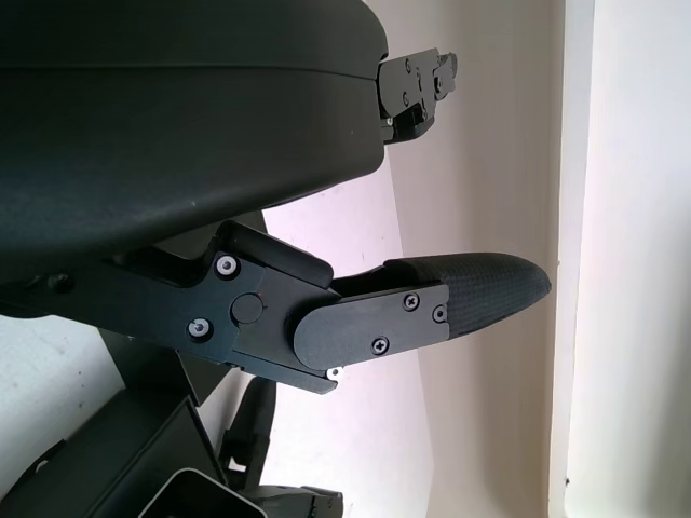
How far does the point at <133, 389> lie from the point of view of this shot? 7.1 in
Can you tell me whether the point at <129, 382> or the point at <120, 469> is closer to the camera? The point at <120, 469>
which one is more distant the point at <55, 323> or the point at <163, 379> The point at <163, 379>
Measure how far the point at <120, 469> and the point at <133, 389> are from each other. 1.7 in
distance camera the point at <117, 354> 6.9 in
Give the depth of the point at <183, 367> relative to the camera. 6.9 in
